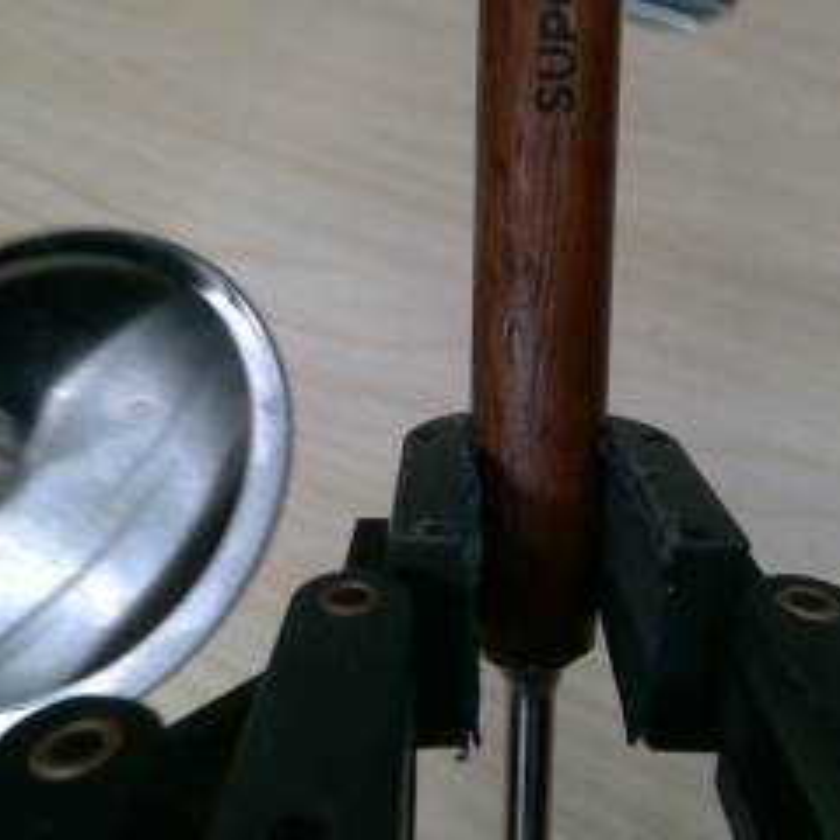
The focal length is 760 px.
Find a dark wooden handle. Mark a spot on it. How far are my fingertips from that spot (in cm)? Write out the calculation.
Where the fingertips would meet: at (517, 464), depth ≈ 11.2 cm
Dark wooden handle: at (547, 40), depth ≈ 8.0 cm
Forward = object depth - fingertip depth = 8.0 - 11.2 = -3.2 cm
Right of the fingertips ≈ 0.1 cm
Down from the fingertips ≈ -4.7 cm
Total distance = sqrt(forward^2 + right^2 + down^2) = sqrt((-3.2)^2 + 0.1^2 + (-4.7)^2) = 5.7 cm
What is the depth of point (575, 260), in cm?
8.4
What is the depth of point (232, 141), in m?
0.237
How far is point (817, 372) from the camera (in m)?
0.190
